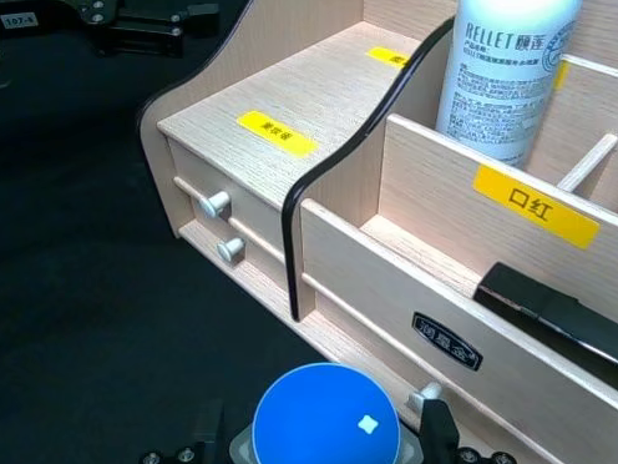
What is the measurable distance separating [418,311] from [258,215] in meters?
0.10

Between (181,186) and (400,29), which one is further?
(400,29)

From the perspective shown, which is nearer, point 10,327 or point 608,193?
point 608,193

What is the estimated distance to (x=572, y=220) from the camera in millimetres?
183

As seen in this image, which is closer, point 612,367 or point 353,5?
point 612,367

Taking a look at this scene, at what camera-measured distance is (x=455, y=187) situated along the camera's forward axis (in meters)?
0.22

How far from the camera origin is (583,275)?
191 mm

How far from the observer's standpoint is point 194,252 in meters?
0.31

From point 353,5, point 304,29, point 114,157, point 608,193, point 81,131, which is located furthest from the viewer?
point 81,131

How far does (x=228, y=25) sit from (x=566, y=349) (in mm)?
505

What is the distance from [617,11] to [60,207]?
355mm

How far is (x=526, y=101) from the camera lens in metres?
0.20

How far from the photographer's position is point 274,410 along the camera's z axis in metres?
0.18

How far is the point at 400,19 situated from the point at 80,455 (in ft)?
1.03

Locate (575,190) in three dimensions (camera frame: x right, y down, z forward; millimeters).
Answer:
(107, -17, 200)

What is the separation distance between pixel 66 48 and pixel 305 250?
1.470 ft

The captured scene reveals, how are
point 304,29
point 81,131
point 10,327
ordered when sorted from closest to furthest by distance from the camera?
point 10,327 < point 304,29 < point 81,131

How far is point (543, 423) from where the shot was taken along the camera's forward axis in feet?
0.55

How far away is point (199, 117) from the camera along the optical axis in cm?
27.1

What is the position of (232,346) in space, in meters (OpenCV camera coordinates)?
(-0.042, 0.062, 0.264)

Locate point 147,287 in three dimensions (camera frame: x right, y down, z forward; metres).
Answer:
(-0.098, 0.034, 0.295)

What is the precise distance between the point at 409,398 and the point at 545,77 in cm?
14.6

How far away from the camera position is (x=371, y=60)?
310mm
